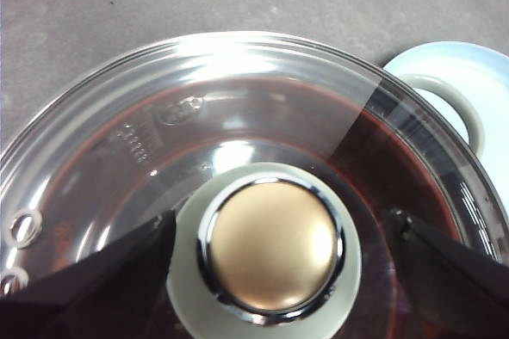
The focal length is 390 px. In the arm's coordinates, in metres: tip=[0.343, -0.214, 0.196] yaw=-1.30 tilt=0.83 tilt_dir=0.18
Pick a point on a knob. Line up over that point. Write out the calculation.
Knob: at (273, 248)
Spot straight below the gripper: (281, 221)
Gap right in the image ≈ -0.003 m
Gap up in the image ≈ -0.012 m
Image right, in the arm's axes = (cos(yaw), sin(yaw)) = (cos(-1.30), sin(-1.30)) = (0.267, -0.964)
Image up, in the arm's axes = (-sin(yaw), cos(yaw)) = (0.964, 0.267)
Move = gap right × image right + gap up × image up = -0.003 × (0.267, -0.964) + (-0.012) × (0.964, 0.267) = (-0.012, 0.000) m
Target = tip + move = (0.343, -0.214) + (-0.012, 0.000) = (0.331, -0.214) m
Distance to move = √((-0.012)² + 0.000²) = 0.012 m
Lined up to begin with (within 0.02 m)? 0.012 < 0.02, so yes
